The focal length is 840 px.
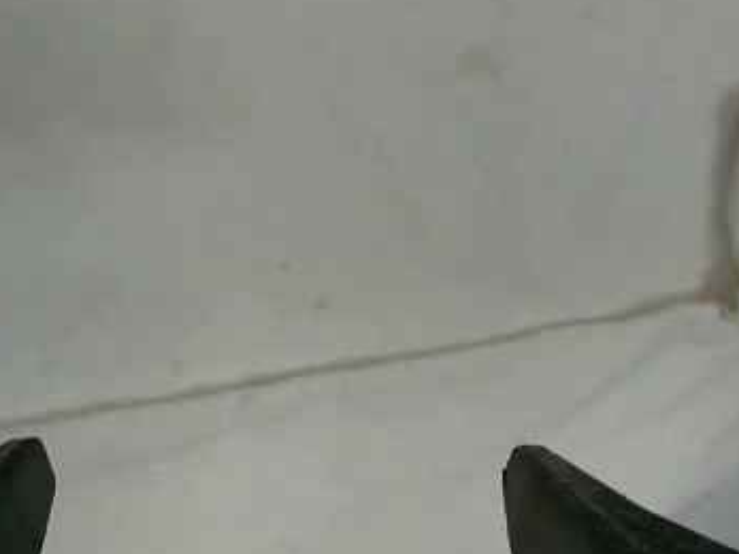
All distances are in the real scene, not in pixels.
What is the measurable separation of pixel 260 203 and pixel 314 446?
0.089 m

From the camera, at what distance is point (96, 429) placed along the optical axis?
9.55 inches

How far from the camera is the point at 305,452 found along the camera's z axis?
284 millimetres

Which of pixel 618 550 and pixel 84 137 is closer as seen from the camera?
pixel 618 550

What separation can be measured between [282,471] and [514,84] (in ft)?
0.490

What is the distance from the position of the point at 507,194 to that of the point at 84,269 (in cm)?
14.5

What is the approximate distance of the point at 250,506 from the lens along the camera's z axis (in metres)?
0.279

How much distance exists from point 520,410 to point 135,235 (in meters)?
0.172

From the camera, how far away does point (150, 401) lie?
0.249m

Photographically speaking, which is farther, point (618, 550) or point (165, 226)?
point (165, 226)

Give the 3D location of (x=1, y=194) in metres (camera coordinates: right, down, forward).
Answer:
(-0.095, -0.021, 0.211)

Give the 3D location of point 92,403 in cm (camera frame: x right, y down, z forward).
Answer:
(-8.2, 3.7, 23.9)

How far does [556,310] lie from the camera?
0.324 m

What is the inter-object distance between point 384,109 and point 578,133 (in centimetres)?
7.9

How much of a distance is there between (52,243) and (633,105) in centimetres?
20.6

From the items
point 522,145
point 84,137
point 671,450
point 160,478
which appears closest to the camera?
point 84,137

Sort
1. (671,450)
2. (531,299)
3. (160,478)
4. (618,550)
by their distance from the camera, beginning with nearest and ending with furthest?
(618,550) → (160,478) → (531,299) → (671,450)

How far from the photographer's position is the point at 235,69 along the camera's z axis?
233 millimetres

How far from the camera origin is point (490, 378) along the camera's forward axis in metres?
0.317

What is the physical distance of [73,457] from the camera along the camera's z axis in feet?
0.790

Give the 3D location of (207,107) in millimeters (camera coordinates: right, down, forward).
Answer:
(-45, -46, 232)

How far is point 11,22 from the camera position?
0.201m

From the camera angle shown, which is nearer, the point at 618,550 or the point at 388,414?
the point at 618,550
